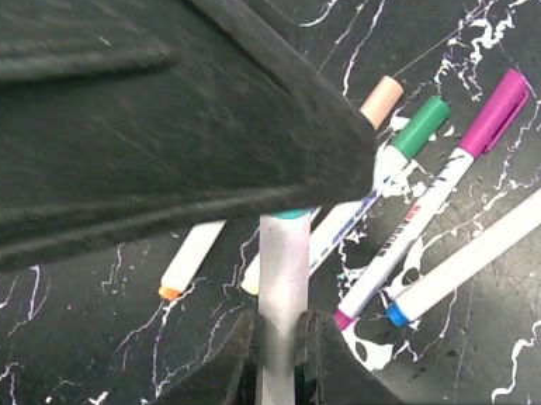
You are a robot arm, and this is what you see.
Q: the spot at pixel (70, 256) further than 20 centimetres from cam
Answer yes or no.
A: No
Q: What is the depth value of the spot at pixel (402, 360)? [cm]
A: 25.1 centimetres
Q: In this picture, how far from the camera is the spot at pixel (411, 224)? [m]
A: 0.249 metres
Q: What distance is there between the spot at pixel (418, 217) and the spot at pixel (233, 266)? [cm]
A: 9.6 centimetres
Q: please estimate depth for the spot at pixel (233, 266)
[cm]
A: 28.3 centimetres
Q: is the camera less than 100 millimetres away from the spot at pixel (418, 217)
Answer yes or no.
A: No
